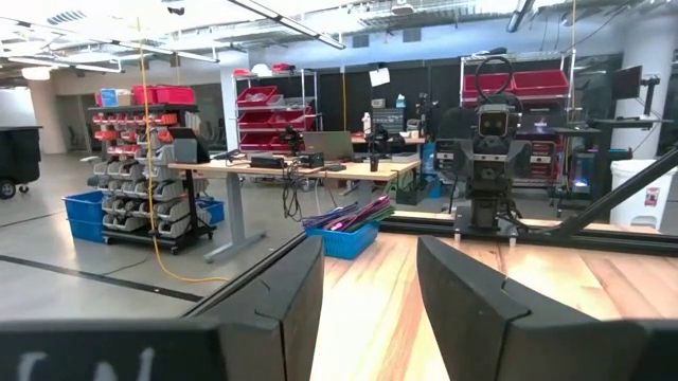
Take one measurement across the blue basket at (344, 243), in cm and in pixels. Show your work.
Physical size ~ 5.5 cm
Opposite edges: (343, 231), (346, 259)
Apparent size = sqrt((346 - 343)**2 + (259 - 231)**2) = 28 px
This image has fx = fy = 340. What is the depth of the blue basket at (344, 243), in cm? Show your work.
Distance from the camera = focal length * physical size / apparent size = 340 * 5.5 / 28 = 66.8 cm
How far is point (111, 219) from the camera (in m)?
3.133
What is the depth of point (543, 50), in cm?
443.2
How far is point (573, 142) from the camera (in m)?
3.448
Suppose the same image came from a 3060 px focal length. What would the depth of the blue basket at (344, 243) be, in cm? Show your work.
Distance from the camera = focal length * physical size / apparent size = 3060 * 5.5 / 28 = 601.1 cm
